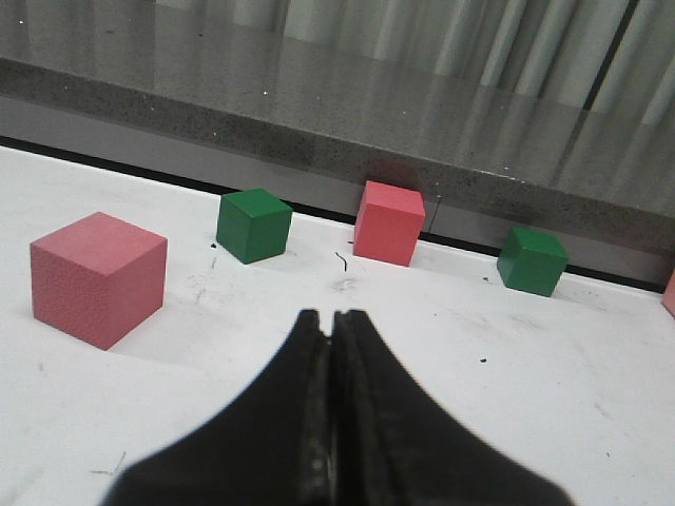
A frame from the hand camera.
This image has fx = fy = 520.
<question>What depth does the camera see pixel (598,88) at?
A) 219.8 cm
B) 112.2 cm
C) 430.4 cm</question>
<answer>B</answer>
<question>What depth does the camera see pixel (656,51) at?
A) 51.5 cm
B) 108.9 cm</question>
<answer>B</answer>
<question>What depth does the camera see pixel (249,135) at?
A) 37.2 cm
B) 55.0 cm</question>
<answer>B</answer>
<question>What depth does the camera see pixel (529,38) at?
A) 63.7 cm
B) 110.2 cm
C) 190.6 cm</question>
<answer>B</answer>
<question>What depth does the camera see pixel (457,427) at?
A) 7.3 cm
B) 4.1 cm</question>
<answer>A</answer>
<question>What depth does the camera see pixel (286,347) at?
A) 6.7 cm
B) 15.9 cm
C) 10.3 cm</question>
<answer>C</answer>
